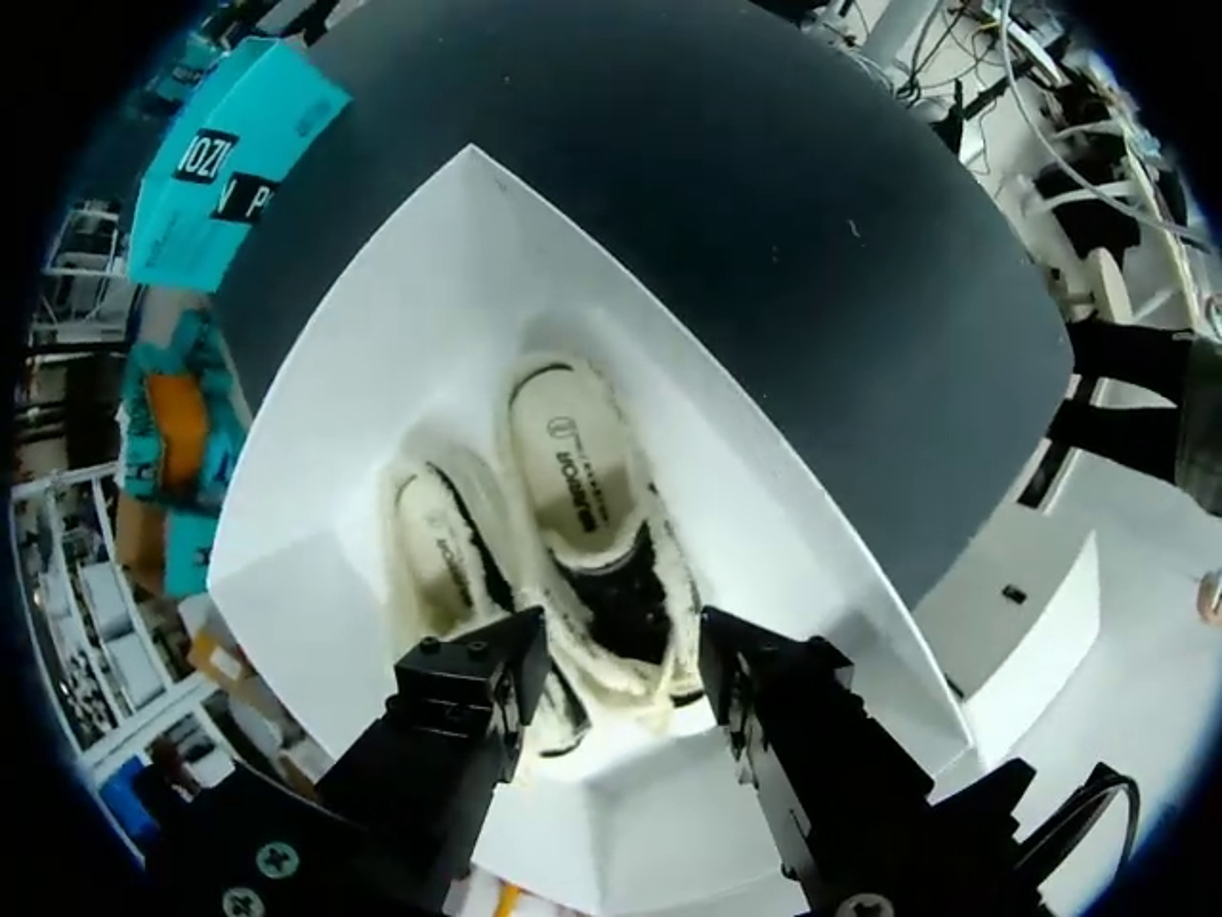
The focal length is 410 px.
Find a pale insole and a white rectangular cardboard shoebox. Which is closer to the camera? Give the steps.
Pale insole: pixel (569, 438), depth ≈ 21.6 cm
White rectangular cardboard shoebox: pixel (478, 276), depth ≈ 18.6 cm
Compare the depths: 18.6 < 21.6
Answer: white rectangular cardboard shoebox
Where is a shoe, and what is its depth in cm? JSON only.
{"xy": [608, 572], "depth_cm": 18.9}
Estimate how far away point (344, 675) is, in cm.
19.9
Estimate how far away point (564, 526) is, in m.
0.214
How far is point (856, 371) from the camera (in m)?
0.235
